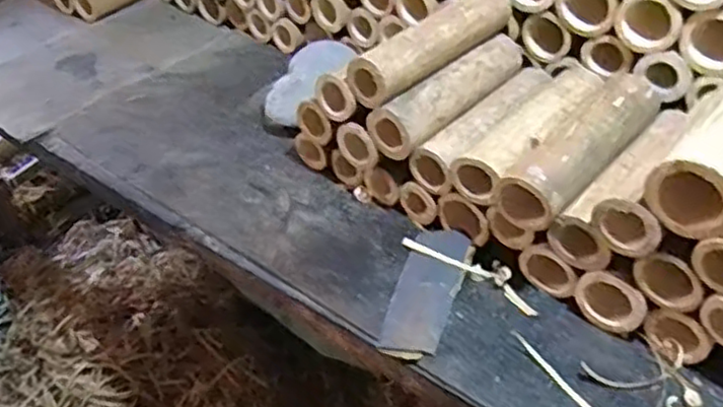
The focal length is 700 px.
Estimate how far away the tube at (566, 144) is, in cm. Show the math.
Opposite edges: (646, 80), (507, 220)
Real size ≈ 16.3 cm
Size in pixels = √((646 - 507)² + (220 - 80)²) = 197 px
Distance = focal length · real size / size in pixels = 700 · 16.3 / 197 = 57.9 cm
